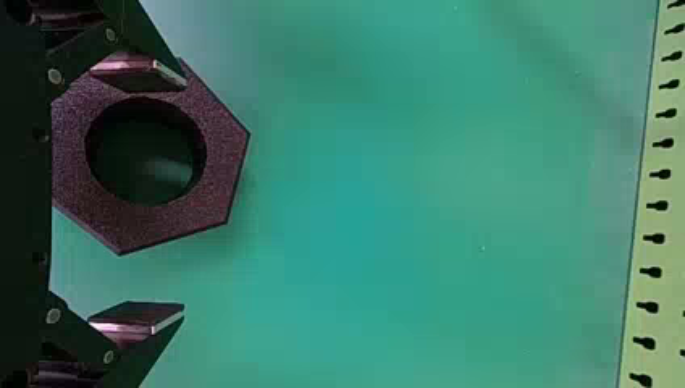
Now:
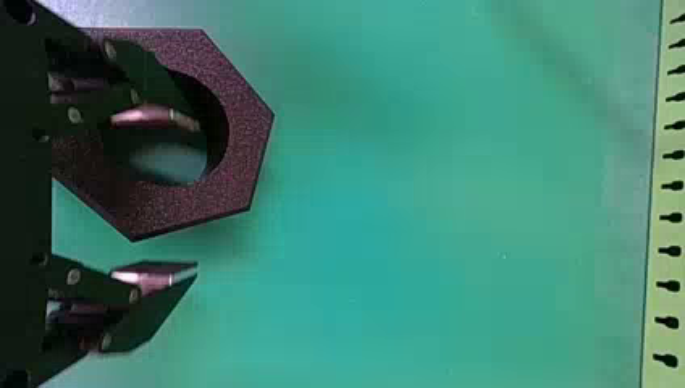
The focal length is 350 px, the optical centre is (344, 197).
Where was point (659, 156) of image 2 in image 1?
[649, 143]
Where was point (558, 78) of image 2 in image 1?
[547, 67]
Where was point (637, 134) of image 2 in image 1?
[627, 123]
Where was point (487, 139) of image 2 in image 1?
[473, 131]
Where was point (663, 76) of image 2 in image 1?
[657, 63]
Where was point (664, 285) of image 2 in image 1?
[647, 271]
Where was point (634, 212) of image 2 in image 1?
[621, 201]
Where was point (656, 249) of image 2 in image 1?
[641, 236]
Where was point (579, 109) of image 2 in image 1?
[568, 98]
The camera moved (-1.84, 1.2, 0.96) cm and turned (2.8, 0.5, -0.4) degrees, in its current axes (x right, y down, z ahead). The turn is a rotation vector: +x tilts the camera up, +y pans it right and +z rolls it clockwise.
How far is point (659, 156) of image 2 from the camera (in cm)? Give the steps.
Same point in image 1: (649, 143)
Lens distortion: small
With the camera's turn undone = (649, 143) rotated by (-2.8, -0.5, 0.4) degrees = (642, 163)
Disparity in x = 642 - 659 = -17 px
Pixels from centre = 642 - 344 = 298 px
Depth = (focal length · move right - pixels from centre · move ahead) / disparity = (350 · (-1.84) - 298 · 0.96) / (-17) = (-644 - 286.08) / (-17) = -930.08 / (-17) = 54.7 cm
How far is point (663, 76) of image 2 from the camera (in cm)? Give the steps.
Same point in image 1: (657, 63)
Lens distortion: small
With the camera's turn undone = (657, 63) rotated by (-2.8, -0.5, 0.4) degrees = (647, 85)
Disparity in x = 647 - 663 = -16 px
Pixels from centre = 647 - 344 = 303 px
Depth = (focal length · move right - pixels from centre · move ahead) / disparity = (350 · (-1.84) - 303 · 0.96) / (-16) = (-644 - 290.88) / (-16) = -934.88 / (-16) = 58.4 cm
